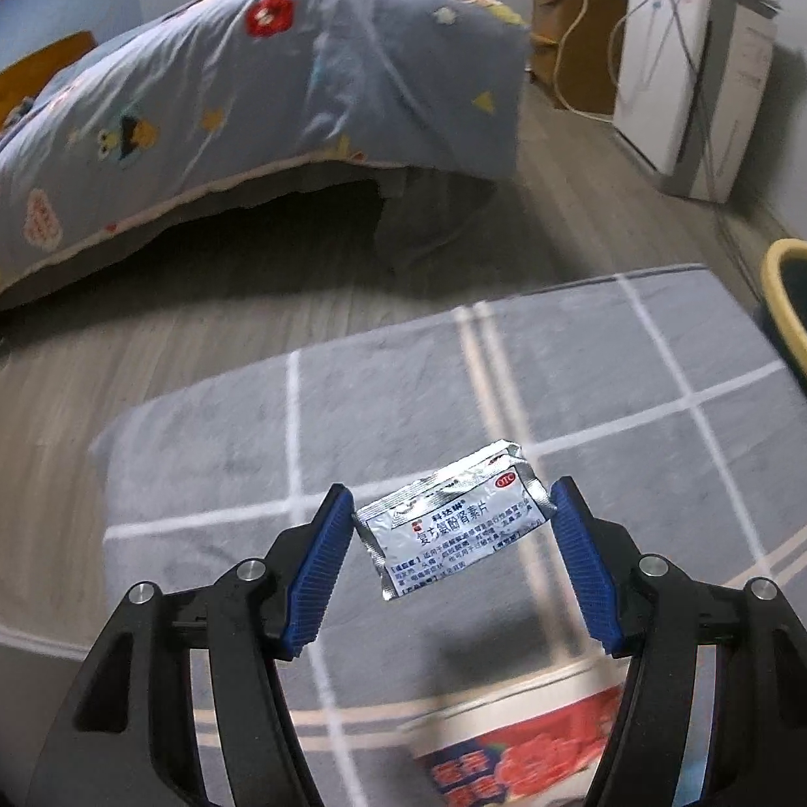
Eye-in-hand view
From this photo, how wide is the foil sachet near 451,527 in centimeters?
3.1 cm.
Distance of the rug near 207,442 from the lens in centimeters?
22.1 cm.
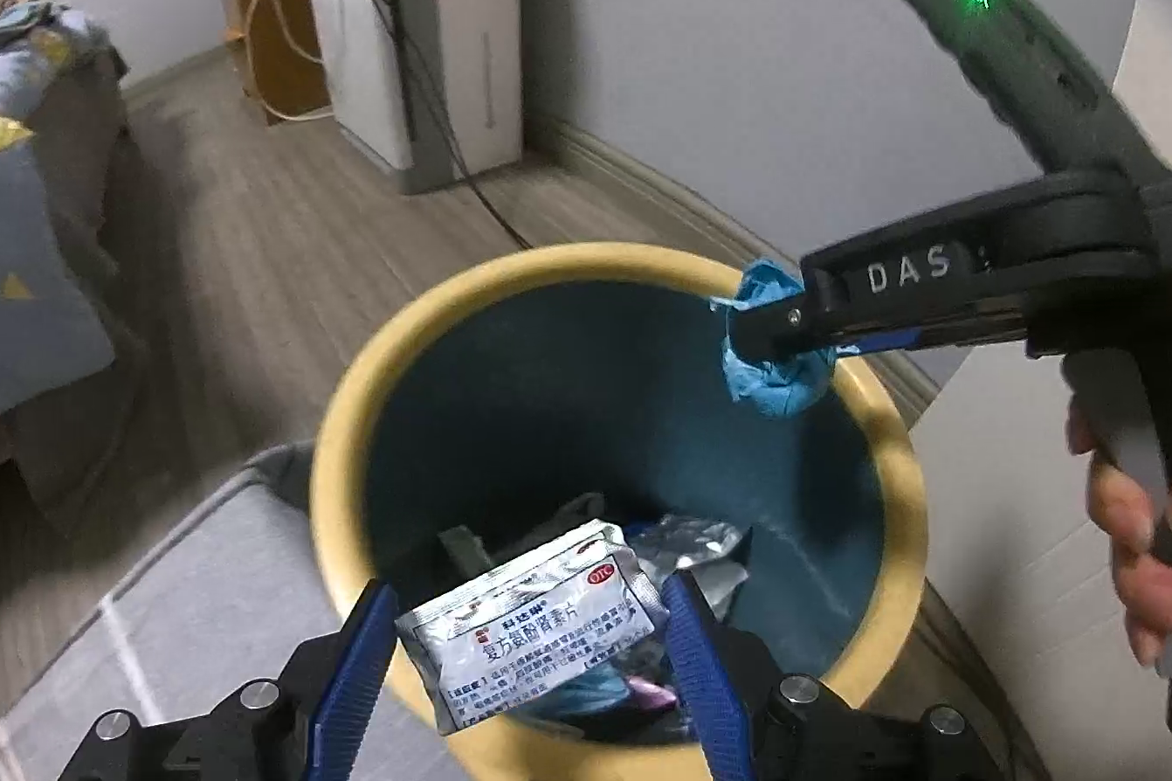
Distance of the foil sachet near 533,632 from the lens in centimeters?
11.4 cm.
